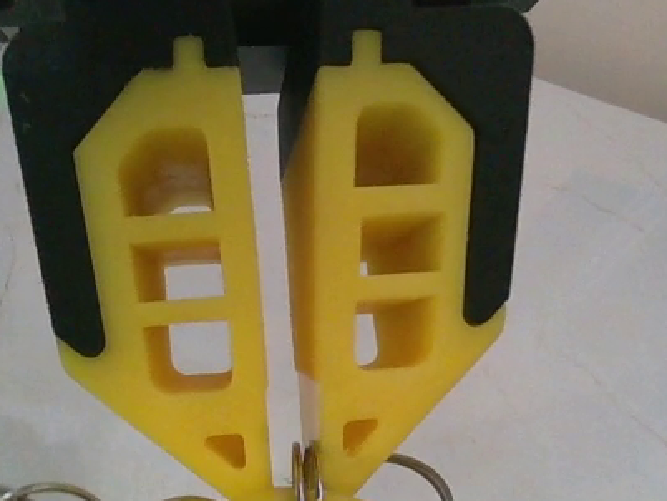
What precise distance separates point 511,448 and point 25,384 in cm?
22.8

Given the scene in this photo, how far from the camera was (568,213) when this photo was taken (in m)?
0.503

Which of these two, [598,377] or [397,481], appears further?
[598,377]

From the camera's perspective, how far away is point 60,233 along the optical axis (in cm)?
7.7

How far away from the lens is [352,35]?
0.077 m

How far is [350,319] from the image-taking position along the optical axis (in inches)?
3.36

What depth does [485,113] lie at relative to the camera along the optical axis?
0.270 feet

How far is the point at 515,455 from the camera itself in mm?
321

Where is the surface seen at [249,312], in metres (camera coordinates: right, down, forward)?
(-0.011, 0.008, 0.083)

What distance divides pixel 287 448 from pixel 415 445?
0.208 feet

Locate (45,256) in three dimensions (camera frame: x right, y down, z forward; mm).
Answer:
(-35, 1, 77)

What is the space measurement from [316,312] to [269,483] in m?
0.026

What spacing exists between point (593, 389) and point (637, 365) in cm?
5.0

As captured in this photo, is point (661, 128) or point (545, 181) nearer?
point (545, 181)

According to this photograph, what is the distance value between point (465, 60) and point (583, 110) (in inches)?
24.50

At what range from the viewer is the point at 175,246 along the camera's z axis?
8.1 cm

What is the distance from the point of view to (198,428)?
0.085m

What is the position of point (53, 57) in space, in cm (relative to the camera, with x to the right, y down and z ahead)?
(-3.1, -2.2, 7.3)

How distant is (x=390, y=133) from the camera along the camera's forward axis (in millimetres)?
85

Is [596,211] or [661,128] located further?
[661,128]

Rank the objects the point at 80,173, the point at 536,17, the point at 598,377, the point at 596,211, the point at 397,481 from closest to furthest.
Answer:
the point at 80,173, the point at 397,481, the point at 598,377, the point at 596,211, the point at 536,17

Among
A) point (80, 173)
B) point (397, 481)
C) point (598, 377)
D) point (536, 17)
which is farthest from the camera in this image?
point (536, 17)

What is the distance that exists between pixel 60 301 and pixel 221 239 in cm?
2.1
